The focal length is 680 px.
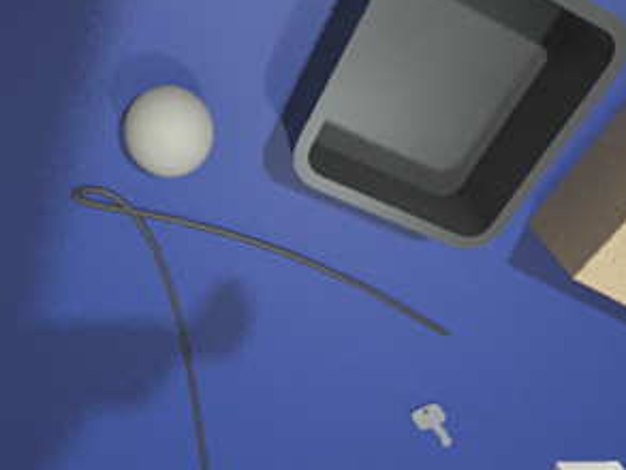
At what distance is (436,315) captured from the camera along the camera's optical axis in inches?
17.97

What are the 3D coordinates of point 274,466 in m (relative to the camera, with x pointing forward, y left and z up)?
(0.509, 0.029, -0.177)

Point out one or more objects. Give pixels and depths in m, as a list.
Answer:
- key [432,419]: 0.498 m
- ball [169,131]: 0.329 m
- bin [447,82]: 0.379 m

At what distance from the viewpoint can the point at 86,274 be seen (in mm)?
410

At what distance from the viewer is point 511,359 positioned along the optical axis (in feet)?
1.583

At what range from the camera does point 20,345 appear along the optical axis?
42.9cm

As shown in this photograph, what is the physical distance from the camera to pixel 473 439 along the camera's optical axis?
516mm

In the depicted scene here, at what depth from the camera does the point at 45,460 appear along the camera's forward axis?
1.576ft

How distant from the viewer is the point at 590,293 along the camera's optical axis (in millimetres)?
462

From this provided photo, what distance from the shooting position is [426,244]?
0.429 metres

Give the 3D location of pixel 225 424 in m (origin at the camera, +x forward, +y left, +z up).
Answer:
(0.482, 0.063, -0.137)
